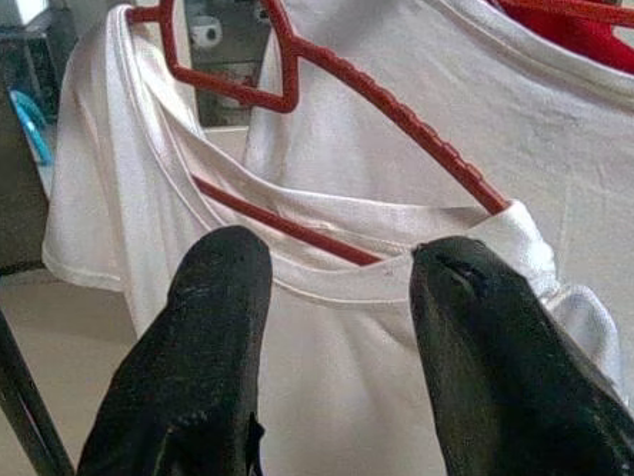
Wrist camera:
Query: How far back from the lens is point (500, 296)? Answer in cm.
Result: approx. 7.5cm
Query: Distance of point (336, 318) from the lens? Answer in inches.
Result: approx. 11.3in
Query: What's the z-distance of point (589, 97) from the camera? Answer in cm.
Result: approx. 26.8cm
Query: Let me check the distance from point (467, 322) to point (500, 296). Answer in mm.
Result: approx. 5mm
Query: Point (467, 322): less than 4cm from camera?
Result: no
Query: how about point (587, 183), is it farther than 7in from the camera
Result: yes
